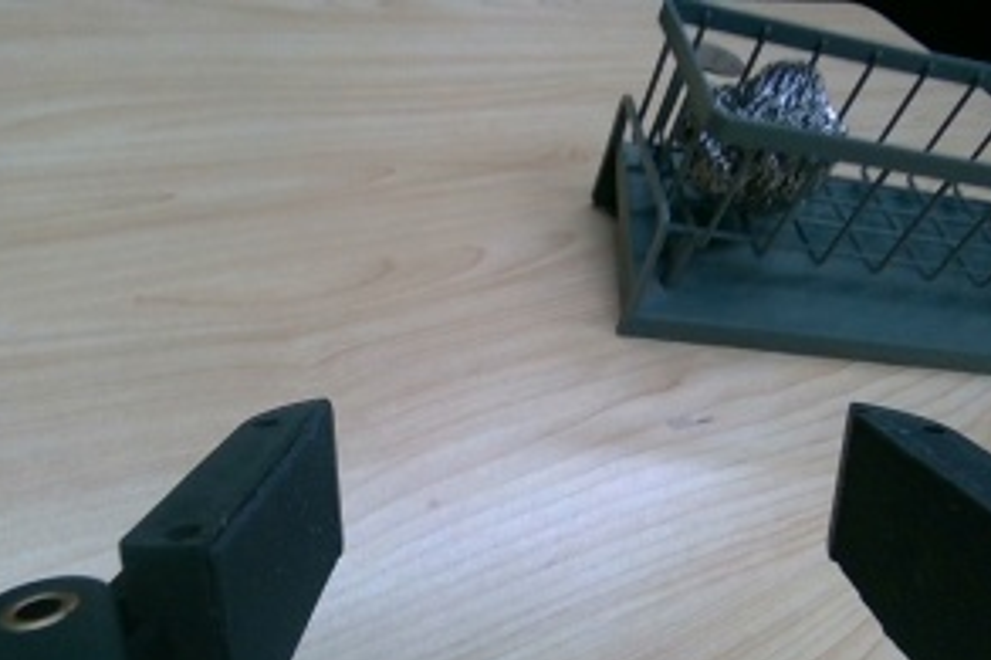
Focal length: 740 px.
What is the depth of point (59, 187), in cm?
29.2
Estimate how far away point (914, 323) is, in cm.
34.0
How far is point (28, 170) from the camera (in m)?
0.294
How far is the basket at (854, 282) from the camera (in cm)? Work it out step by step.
Real size ≈ 13.6 cm
Opposite edges: (879, 360), (944, 56)
Size in pixels = √((944 − 879)² + (360 − 56)²) = 311 px
Depth = focal length × real size / size in pixels = 740 × 13.6 / 311 = 32.4 cm
